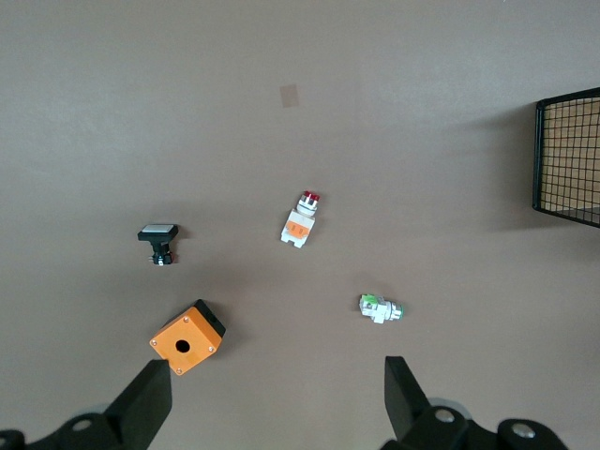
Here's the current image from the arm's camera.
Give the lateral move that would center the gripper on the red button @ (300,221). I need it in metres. 0.006 m right
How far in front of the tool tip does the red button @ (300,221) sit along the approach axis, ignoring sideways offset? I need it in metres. 0.372 m
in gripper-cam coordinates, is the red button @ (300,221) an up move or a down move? up
